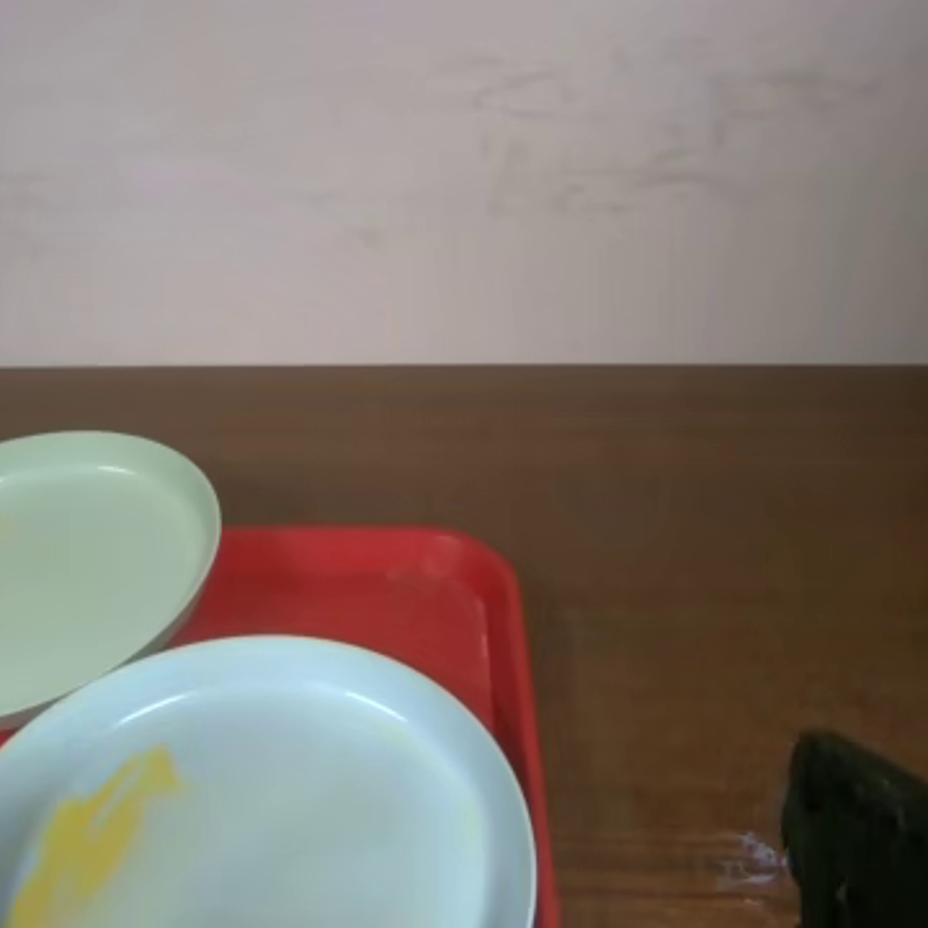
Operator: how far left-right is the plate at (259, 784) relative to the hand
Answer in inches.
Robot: 1.7 inches to the left
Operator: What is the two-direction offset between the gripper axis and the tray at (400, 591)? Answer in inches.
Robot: 0.3 inches to the right / 5.7 inches down
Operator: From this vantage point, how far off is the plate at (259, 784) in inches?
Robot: 11.6 inches
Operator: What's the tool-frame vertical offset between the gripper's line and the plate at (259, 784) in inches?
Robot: 6.1 inches down
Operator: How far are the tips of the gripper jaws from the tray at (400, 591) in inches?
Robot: 11.6 inches
